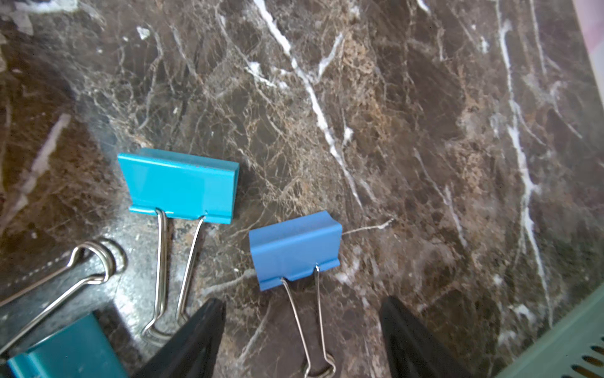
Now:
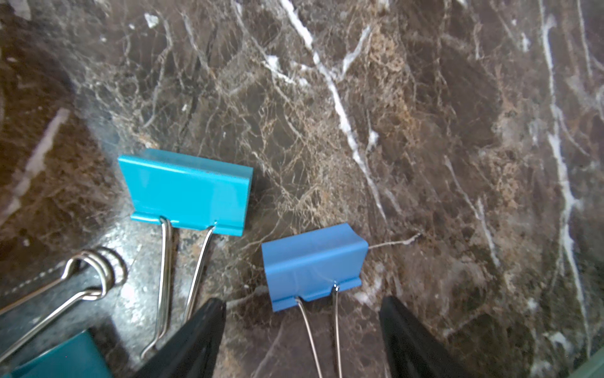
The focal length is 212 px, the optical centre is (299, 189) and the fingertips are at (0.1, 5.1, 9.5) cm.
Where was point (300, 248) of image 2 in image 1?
[284, 234]
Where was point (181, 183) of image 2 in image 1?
[174, 177]
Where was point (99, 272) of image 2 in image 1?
[101, 260]
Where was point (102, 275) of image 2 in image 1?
[104, 262]
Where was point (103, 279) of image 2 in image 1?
[105, 267]
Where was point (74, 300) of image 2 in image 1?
[79, 285]
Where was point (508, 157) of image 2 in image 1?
[472, 148]
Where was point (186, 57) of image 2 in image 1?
[175, 65]
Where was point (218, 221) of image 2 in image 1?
[208, 211]
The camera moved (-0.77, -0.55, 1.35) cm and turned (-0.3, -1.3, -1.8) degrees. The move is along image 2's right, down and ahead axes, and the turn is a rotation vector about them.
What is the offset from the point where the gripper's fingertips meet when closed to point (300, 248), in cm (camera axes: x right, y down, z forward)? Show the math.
In image 1: (284, 234)
Lens distortion: small, but non-square pixels can throw off triangulation
Estimated depth ≈ 10.5 cm
Right of the camera ≈ 0.0 cm
Down from the camera ≈ 2.7 cm
From the fingertips = (right, down, depth) - fingertips = (0.0, 2.7, 10.5) - (0.1, 5.1, 9.5) = (-0.1, -2.4, 1.0) cm
If I closed now, would that point be between the fingertips? no
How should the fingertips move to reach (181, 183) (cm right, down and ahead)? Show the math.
In image 1: (174, 177)
Lens distortion: small
Without the rotation = (174, 177) rotated by (0.3, 1.3, 1.8) degrees = (181, 172)
Parallax in y = 172 - 183 = -11 px
Pixels from centre = 172 - 189 = -17 px
Depth = (focal length · move down - pixels from centre · move ahead) / parallax = (212 · (-0.55) - (-17) · 1.35) / (-11) = (-116.6 - (-22.95)) / (-11) = -93.65 / (-11) = 8.5 cm
Right of the camera = (x - centre x) · depth / focal length = (181 - 299) · 8.5 / 212 = -4.7 cm
Down from the camera = (y - centre y) · depth / focal length = (183 - 189) · 8.5 / 212 = -0.2 cm
From the fingertips = (right, down, depth) - fingertips = (-4.7, -0.2, 8.5) - (0.1, 5.1, 9.5) = (-4.8, -5.3, -1.0) cm
If I closed now, would that point be between the fingertips? no
